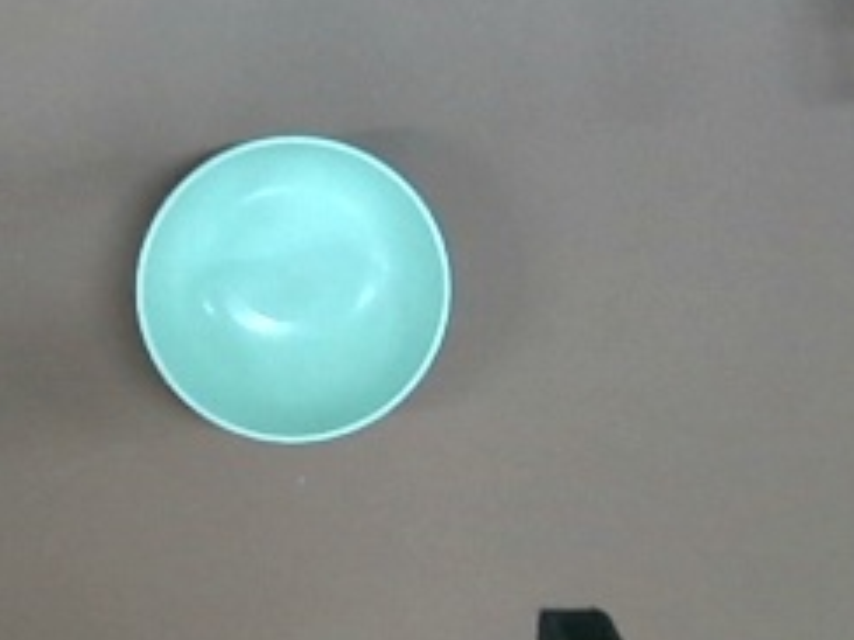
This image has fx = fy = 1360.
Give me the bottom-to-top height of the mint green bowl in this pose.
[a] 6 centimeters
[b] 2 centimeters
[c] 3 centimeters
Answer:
c
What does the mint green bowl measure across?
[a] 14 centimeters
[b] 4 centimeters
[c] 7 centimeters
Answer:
a
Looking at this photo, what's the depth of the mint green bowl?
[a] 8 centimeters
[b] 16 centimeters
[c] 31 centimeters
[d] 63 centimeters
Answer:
d
